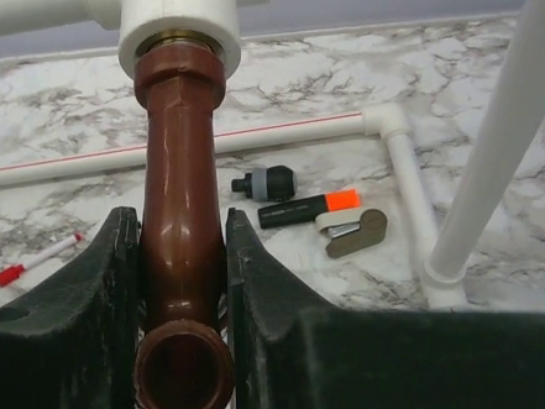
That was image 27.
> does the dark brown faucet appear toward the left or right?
left
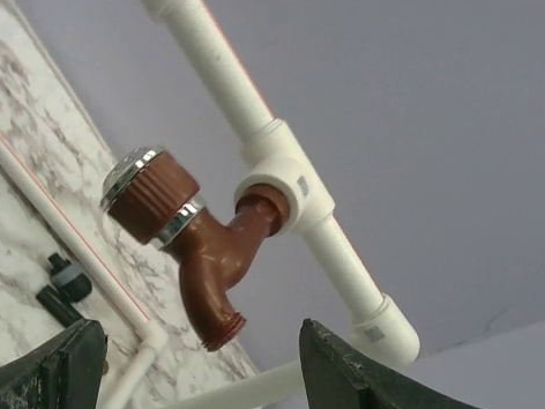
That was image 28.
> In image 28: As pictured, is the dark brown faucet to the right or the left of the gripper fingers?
left
